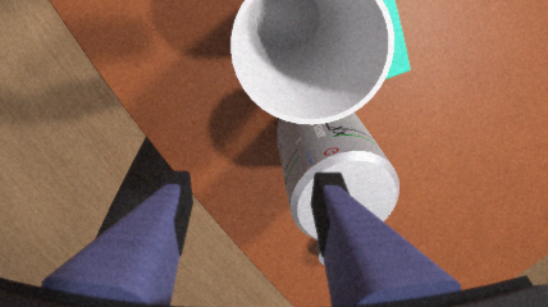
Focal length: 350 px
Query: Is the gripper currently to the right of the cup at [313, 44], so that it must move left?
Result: No
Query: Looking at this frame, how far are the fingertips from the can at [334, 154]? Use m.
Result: 0.100 metres
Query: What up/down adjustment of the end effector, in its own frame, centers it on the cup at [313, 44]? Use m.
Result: 0.011 metres up
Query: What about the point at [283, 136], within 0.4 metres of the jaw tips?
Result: Yes
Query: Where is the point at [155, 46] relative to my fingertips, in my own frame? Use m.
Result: 0.080 metres to the left / 0.009 metres up / 0.183 metres forward
